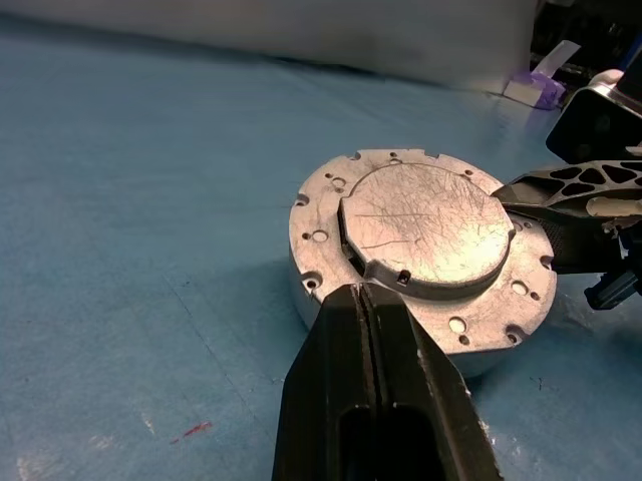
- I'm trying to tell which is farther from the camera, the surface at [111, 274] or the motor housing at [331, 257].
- The surface at [111, 274].
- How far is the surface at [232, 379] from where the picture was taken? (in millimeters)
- 123 millimeters.
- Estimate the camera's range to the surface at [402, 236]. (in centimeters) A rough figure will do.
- 12 centimeters.
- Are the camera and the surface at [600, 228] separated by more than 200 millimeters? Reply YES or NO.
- NO.
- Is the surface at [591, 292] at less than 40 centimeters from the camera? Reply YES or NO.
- YES.
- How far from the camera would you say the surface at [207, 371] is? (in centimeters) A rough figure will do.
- 12 centimeters.
